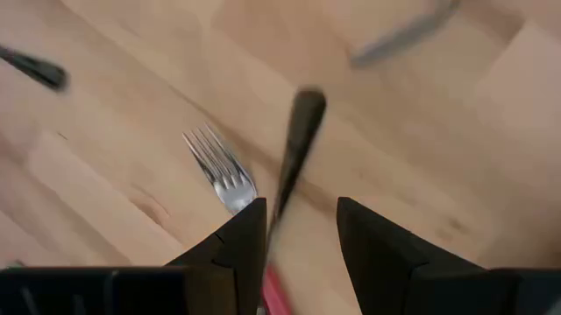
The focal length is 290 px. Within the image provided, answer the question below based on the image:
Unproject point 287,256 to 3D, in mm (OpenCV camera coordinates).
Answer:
(6, 64, 185)

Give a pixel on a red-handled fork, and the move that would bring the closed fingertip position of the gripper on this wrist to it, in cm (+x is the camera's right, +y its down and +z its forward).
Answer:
(237, 194), offset (-3.8, 0.5, 8.0)

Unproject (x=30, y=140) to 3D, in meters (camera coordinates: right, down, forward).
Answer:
(-0.203, -0.016, 0.229)

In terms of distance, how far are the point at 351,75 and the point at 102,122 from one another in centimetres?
18.0

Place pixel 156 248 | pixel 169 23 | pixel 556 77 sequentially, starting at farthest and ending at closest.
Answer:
1. pixel 156 248
2. pixel 169 23
3. pixel 556 77

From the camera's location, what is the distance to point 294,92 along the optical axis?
171 millimetres

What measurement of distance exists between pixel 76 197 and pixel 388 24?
0.254 m

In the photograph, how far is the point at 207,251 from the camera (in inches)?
2.50

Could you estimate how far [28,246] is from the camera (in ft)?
0.803

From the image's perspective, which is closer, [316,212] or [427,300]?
[427,300]

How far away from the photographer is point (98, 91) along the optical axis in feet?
0.679

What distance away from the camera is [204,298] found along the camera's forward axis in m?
0.040

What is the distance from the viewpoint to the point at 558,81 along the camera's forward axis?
0.455ft

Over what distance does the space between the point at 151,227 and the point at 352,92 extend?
0.560 feet

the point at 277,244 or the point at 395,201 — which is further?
the point at 277,244

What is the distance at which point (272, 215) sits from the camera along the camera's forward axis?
0.606ft

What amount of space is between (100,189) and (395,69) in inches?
8.81

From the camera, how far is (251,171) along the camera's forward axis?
0.185m
